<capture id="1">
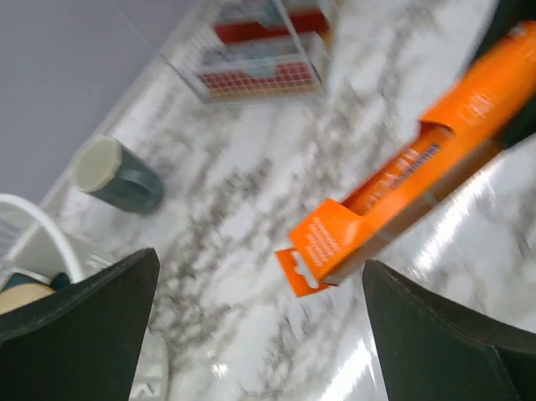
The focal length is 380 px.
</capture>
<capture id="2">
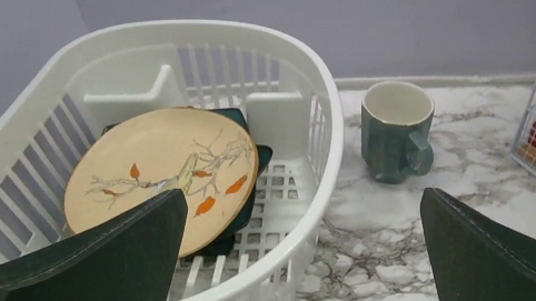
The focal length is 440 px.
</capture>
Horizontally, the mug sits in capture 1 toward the left.
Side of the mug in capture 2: right.
